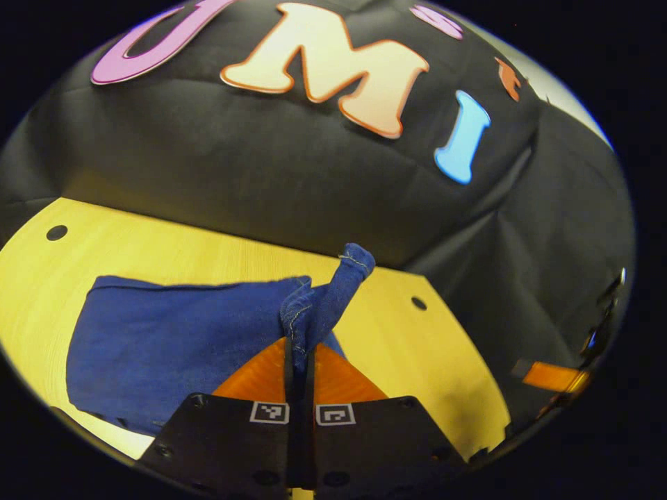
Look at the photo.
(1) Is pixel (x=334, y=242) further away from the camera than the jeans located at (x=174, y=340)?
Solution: yes
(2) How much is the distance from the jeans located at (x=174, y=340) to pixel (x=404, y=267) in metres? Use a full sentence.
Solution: The direct distance between the jeans located at (x=174, y=340) and pixel (x=404, y=267) works out to 0.583 meters.
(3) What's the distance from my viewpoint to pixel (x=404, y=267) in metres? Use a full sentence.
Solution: The camera sees pixel (x=404, y=267) at a depth of 0.617 meters.
